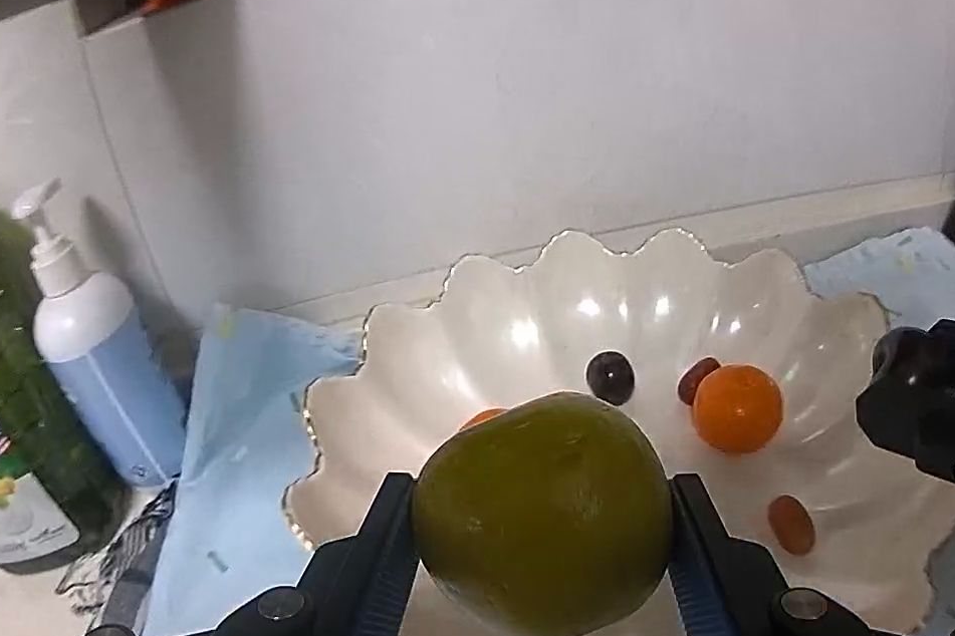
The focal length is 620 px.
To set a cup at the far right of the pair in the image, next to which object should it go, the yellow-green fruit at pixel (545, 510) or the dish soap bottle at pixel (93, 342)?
the yellow-green fruit

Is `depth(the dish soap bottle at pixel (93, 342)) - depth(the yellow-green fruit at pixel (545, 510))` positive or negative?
positive

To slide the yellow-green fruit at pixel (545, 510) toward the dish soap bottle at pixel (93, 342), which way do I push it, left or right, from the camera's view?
left

